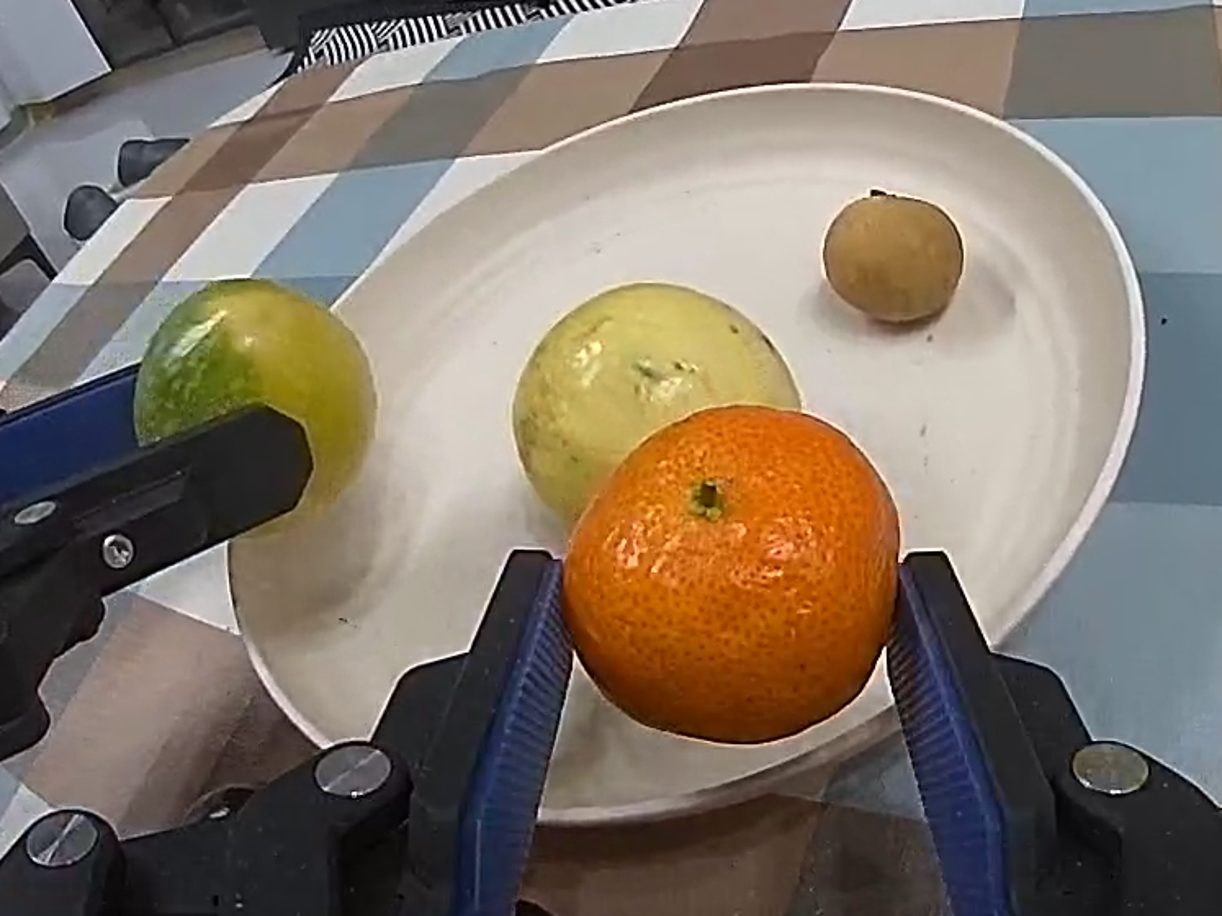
[request] Would a student be correct in claiming the camera is closer to the yellow fruit seen at (628,360) than to the small orange seen at (728,581)? Return JSON.
[reply] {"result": "no"}
[request] Swiping on a touchscreen showing this image from the yellow fruit seen at (628,360) straight over to the small brown fruit seen at (892,249), would the swipe go left or right? Return JSON.
[reply] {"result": "right"}
[request] Would the small brown fruit seen at (892,249) have to move leftward in the picture to reach its centre? Return JSON.
[reply] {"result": "yes"}
